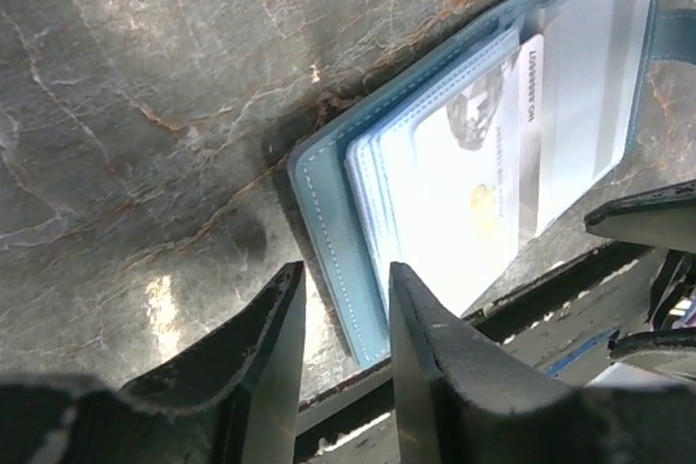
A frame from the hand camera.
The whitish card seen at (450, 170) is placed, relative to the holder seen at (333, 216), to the right in this shot.
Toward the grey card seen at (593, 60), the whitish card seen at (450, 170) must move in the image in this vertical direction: up.
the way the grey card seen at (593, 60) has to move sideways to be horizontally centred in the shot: left.
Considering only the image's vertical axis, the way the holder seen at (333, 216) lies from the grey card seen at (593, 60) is down.
